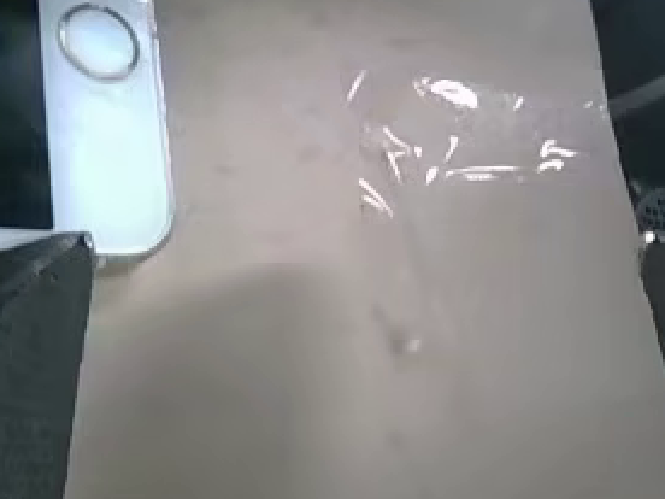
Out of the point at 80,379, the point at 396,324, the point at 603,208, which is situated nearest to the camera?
the point at 80,379

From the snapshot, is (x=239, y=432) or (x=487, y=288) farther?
(x=487, y=288)

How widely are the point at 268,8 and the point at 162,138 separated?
34mm

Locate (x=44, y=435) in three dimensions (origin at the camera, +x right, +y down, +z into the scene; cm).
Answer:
(-2.6, 1.7, 8.6)

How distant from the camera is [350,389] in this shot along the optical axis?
12.4 centimetres

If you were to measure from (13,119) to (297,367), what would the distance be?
0.150 feet

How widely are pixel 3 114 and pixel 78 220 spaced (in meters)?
0.015

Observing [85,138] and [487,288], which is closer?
[85,138]

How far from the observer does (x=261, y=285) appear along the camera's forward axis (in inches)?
4.79

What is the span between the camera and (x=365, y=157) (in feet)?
0.462

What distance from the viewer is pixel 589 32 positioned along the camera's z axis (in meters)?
0.190

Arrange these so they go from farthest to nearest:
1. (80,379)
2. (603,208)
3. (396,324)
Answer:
(603,208) → (396,324) → (80,379)

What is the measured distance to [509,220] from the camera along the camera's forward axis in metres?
0.155

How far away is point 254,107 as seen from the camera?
0.131 metres

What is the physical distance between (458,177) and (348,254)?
29mm

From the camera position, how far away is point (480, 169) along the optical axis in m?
0.155

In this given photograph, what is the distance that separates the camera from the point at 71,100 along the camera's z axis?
0.111m

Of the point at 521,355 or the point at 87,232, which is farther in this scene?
the point at 521,355

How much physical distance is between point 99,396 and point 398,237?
0.054 m

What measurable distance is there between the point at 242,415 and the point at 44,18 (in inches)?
2.11

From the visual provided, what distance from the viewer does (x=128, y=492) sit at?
0.100 m

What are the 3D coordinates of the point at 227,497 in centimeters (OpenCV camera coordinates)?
(-1.2, 2.8, 10.8)

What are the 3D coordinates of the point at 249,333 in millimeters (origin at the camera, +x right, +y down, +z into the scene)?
(-10, 10, 118)
